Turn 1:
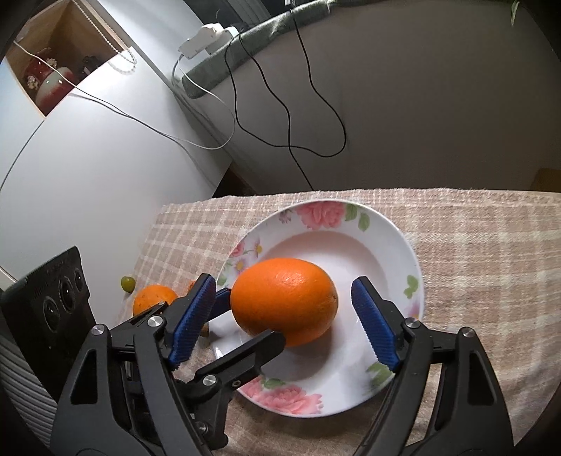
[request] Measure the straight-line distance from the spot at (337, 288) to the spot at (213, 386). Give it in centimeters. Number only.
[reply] 12.4
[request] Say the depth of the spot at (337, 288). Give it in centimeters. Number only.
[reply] 16.8
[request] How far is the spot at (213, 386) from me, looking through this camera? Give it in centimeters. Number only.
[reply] 7.4
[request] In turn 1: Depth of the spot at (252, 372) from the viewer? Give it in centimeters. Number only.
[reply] 8.7
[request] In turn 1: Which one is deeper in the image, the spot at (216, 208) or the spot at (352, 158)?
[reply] spot at (352, 158)
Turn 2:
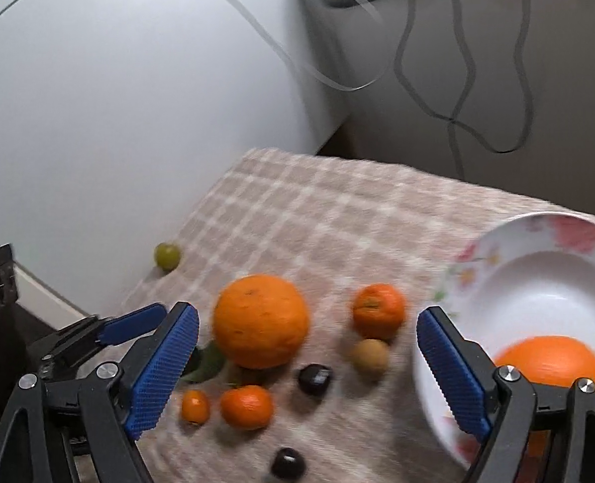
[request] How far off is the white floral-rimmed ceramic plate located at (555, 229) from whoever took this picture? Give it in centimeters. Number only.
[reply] 16.0
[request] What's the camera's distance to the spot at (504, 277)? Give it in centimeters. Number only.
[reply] 17.4
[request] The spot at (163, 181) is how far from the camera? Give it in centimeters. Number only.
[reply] 39.4
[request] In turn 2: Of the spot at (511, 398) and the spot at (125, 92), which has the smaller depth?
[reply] spot at (511, 398)
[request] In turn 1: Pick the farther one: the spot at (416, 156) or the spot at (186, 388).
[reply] spot at (416, 156)
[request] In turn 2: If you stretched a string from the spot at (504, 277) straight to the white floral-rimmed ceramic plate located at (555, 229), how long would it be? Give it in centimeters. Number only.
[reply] 5.2
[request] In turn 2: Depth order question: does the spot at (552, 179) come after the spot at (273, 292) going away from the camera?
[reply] Yes.
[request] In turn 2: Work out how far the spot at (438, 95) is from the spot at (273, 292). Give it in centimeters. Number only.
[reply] 44.2
